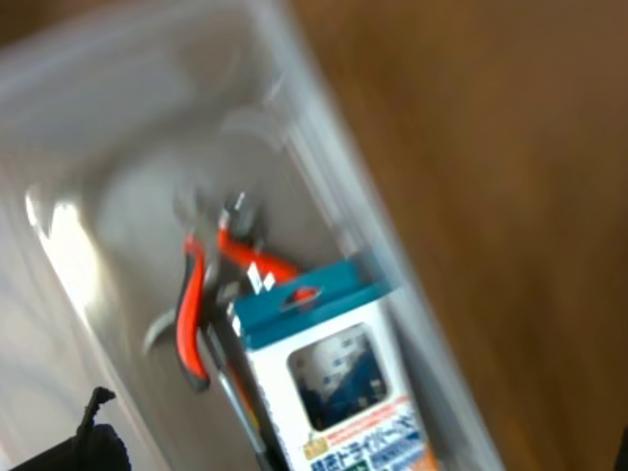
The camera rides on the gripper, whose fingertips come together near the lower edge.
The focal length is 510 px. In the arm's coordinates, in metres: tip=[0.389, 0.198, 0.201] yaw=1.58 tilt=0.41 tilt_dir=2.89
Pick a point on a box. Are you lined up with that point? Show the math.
Box: at (314, 328)
Where the gripper would land: (331, 335)
Gap right in the picture ≈ -0.009 m
Gap up in the picture ≈ 0.004 m
Picture right, in the arm's axes = (cos(yaw), sin(yaw)) = (cos(1.58), sin(1.58)) = (-0.009, 1.000)
Picture up, in the arm's axes = (-sin(yaw), cos(yaw)) = (-1.000, -0.009)
Move = gap right × picture right + gap up × picture up = -0.009 × (-0.009, 1.000) + 0.004 × (-1.000, -0.009) = (-0.004, -0.009) m
Goal = tip + move = (0.389, 0.198) + (-0.004, -0.009) = (0.385, 0.189) m
Length of the move = √((-0.004)² + (-0.009)²) = 0.010 m
Lined up (within 0.02 m)? 0.010 < 0.02, so yes
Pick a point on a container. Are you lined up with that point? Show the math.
Container: at (160, 102)
Where the gripper would land: (331, 335)
Gap right in the picture ≈ -0.097 m
Gap up in the picture ≈ 0.131 m
Picture right, in the arm's axes = (cos(yaw), sin(yaw)) = (cos(1.58), sin(1.58)) = (-0.009, 1.000)
Picture up, in the arm's axes = (-sin(yaw), cos(yaw)) = (-1.000, -0.009)
Move = gap right × picture right + gap up × picture up = -0.097 × (-0.009, 1.000) + 0.131 × (-1.000, -0.009) = (-0.130, -0.098) m
Goal = tip + move = (0.389, 0.198) + (-0.130, -0.098) = (0.259, 0.100) m
Length of the move = √((-0.130)² + (-0.098)²) = 0.163 m
Lined up (within 0.02 m)? 0.163 ≥ 0.02, so no
